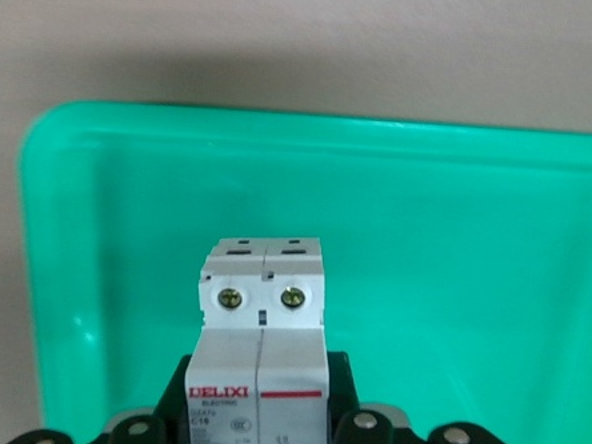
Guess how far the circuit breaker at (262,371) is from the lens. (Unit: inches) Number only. 5.2
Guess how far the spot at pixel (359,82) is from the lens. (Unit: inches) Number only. 10.1
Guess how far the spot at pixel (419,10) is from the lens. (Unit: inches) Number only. 9.7
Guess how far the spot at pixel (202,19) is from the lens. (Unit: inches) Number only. 9.7
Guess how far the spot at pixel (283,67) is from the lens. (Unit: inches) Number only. 10.0
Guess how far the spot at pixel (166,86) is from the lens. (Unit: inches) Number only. 10.2
